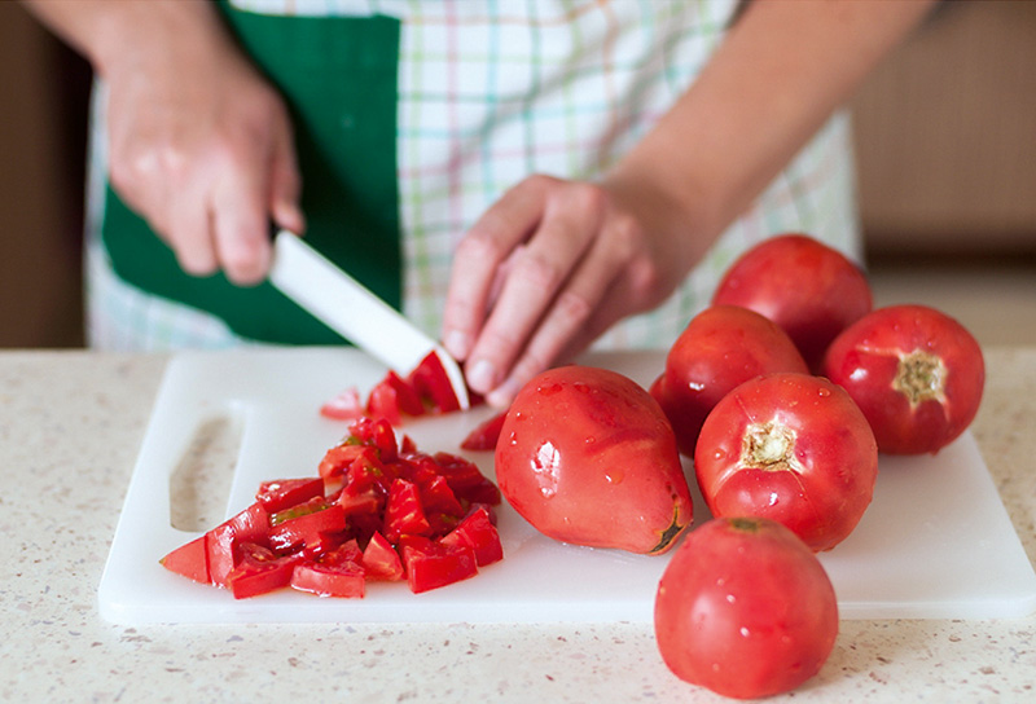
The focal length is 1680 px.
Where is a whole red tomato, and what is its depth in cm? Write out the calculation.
Pixel: (592, 462)
Endpoints: (517, 397), (677, 535)
Size in the image = sqrt((677 - 517)^2 + (535 - 397)^2) = 211 px
Actual size: about 8.3 cm
Depth = focal length * actual size / size in the image = 1680 * 8.3 / 211 = 66.1 cm
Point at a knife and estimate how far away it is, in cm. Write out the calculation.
Pixel: (355, 311)
Endpoints: (275, 251), (469, 399)
Size in the image = sqrt((469 - 275)^2 + (399 - 251)^2) = 244 px
Actual size: about 12.5 cm
Depth = focal length * actual size / size in the image = 1680 * 12.5 / 244 = 86.1 cm
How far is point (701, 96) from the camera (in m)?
0.909
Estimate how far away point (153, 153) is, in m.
0.926
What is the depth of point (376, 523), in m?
0.694
